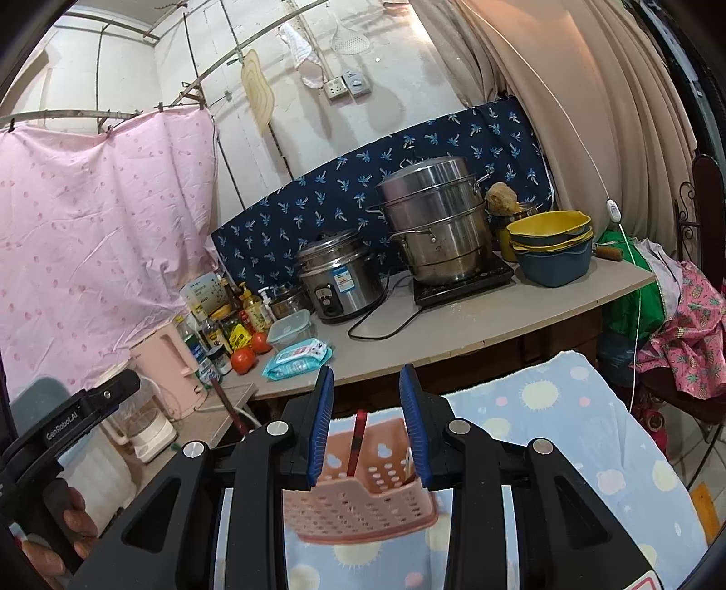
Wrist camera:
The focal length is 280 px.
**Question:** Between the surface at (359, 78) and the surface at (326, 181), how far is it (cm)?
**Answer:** 49.7 cm

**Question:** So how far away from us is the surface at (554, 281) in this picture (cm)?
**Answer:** 56.4 cm

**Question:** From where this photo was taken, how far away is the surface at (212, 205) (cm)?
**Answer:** 117.1 cm

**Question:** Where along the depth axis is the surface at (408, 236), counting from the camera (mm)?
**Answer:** 707 mm

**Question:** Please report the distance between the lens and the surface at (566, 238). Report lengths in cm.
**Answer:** 49.5 cm

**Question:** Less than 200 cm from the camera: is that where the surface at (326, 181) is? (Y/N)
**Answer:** Y

